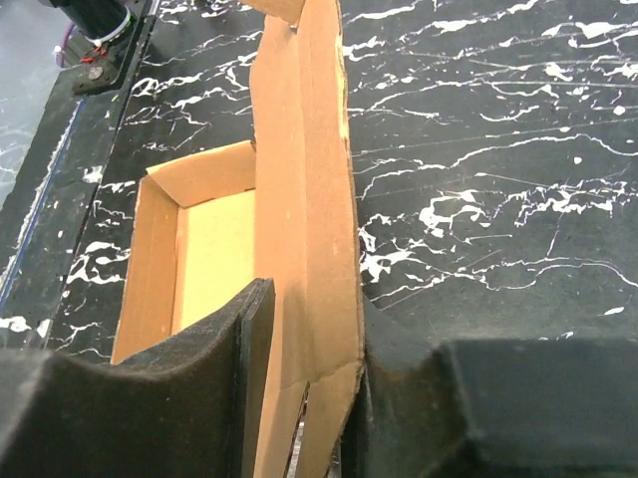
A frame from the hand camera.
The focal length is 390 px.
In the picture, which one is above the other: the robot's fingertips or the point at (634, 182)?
The point at (634, 182).
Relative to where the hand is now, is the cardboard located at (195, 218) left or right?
Left.
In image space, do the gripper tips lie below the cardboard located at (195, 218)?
Yes.
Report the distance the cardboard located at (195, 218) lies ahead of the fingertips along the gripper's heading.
14.4 cm.
